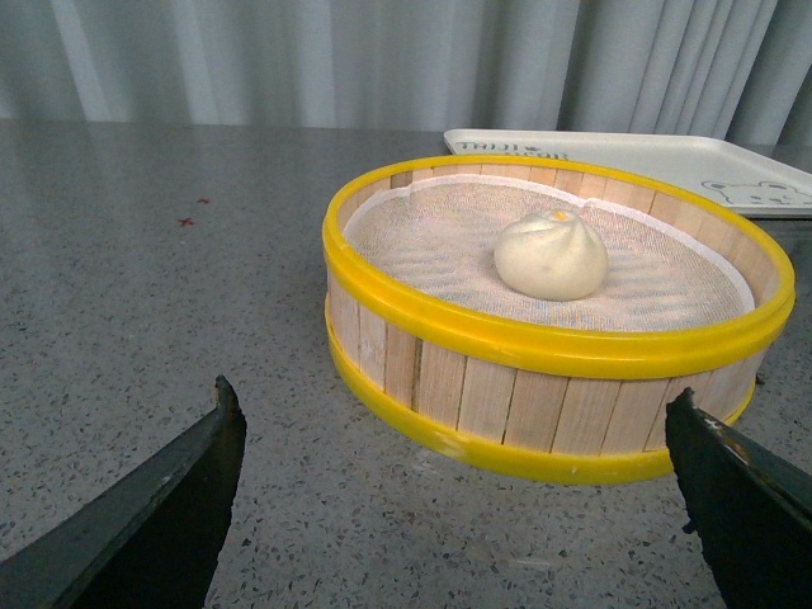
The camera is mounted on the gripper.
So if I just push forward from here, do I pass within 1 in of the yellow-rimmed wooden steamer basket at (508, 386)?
no

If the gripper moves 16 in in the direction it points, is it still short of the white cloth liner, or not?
no

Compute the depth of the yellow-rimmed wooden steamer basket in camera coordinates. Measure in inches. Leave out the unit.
7.0

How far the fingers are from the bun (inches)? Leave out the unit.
6.6

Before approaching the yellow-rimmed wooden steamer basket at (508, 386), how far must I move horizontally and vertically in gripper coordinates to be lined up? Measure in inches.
1.1 right, 1.6 down

